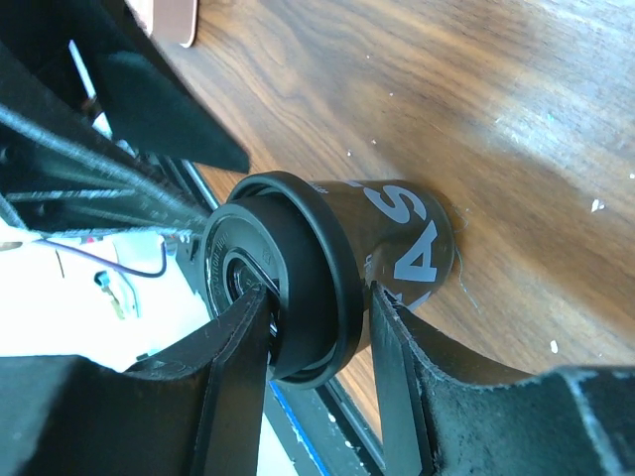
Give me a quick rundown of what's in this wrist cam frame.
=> Black gripper fingers are closed on a round black part at the end of a dark cylinder with light grey lettering, which is lying on a brown wood-grain surface. Small bits of debris are scattered on the surface. Past its edge on the left there's a bright, washed-out area with a few cables.
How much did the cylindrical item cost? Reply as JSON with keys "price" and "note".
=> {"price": null, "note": "can't tell the cost from a photo"}
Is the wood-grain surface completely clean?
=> No, there are small crumbs and specks on it.
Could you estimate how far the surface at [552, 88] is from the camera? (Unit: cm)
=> 15.0
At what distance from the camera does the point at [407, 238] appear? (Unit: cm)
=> 16.1
